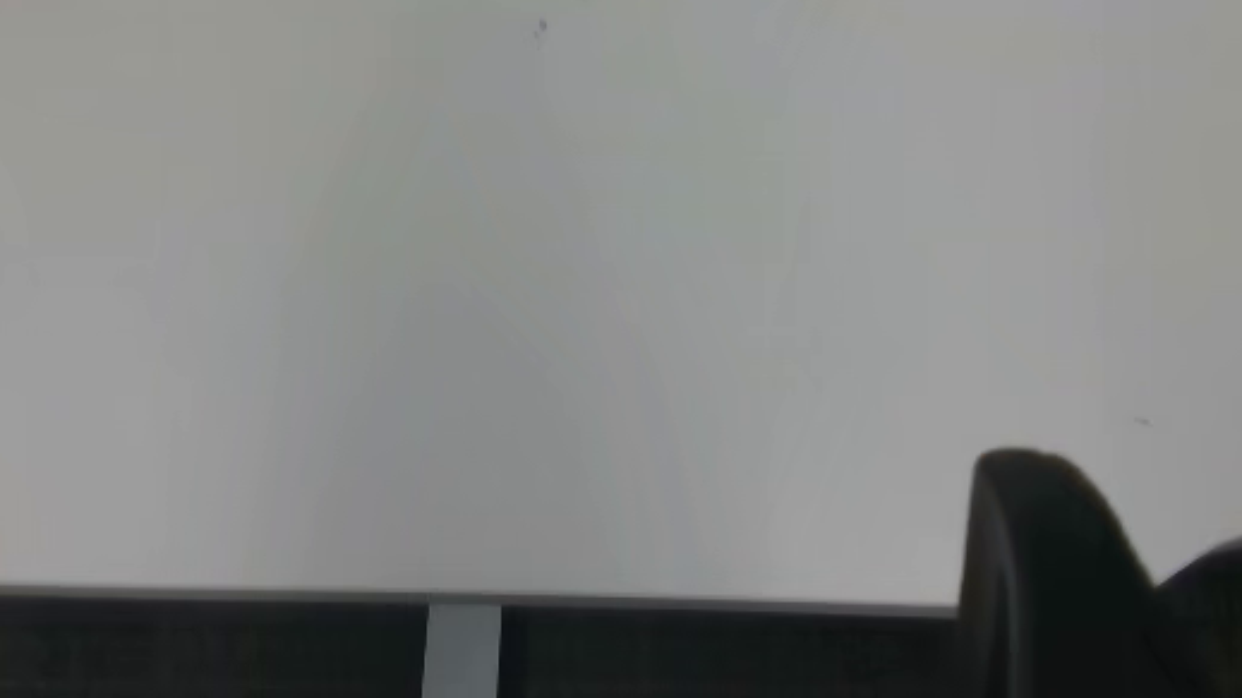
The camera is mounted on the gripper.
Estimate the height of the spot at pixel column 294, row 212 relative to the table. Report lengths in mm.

0

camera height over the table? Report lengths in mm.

469

